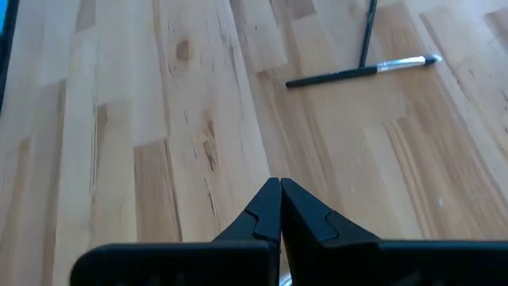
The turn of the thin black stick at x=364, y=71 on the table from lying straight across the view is 4°.
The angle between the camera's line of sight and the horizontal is 67°.
